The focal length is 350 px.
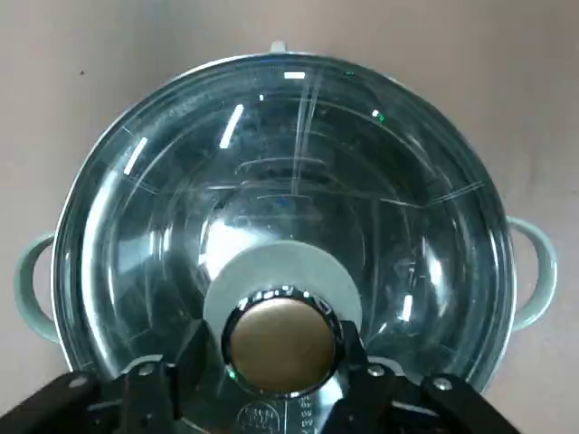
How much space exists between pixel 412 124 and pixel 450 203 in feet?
0.144

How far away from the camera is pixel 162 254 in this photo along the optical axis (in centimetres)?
18.5

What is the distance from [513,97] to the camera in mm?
305

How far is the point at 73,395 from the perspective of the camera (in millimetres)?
94

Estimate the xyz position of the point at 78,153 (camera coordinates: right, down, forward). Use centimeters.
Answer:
(-18.9, -6.1, 30.9)

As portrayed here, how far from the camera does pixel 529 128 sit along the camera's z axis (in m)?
0.307

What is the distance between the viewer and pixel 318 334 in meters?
0.124

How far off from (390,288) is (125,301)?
14.0 centimetres

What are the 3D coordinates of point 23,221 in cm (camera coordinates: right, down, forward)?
(-24.2, 0.0, 31.5)

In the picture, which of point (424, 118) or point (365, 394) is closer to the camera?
point (365, 394)

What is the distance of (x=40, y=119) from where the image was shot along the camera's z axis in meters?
0.306

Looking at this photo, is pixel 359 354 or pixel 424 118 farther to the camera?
pixel 424 118

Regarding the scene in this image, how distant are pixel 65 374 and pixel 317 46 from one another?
0.293m

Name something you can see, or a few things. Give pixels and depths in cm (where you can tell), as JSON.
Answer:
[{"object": "glass lid", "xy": [289, 172]}, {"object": "round metal knob", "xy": [282, 339], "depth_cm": 12.5}]

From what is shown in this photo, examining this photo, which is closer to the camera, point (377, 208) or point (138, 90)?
point (377, 208)

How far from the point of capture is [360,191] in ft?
0.595

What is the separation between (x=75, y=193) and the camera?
0.572 feet

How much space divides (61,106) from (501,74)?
1.266 ft
